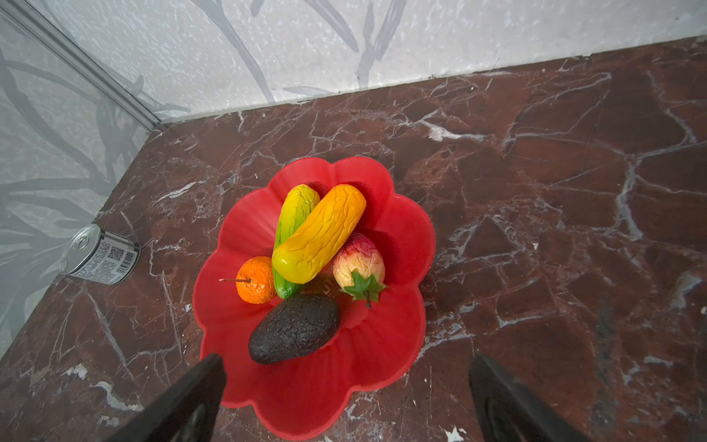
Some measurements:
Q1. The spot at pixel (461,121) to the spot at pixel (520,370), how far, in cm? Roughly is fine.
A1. It's about 26 cm.

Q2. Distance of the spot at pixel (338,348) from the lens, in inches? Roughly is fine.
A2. Maybe 9 in.

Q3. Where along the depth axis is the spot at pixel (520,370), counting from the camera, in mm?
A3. It's about 196 mm away.

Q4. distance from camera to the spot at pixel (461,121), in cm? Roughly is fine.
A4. It's 32 cm away.

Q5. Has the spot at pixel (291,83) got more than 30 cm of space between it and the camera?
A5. yes

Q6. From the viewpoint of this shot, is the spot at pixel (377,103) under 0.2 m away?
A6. no

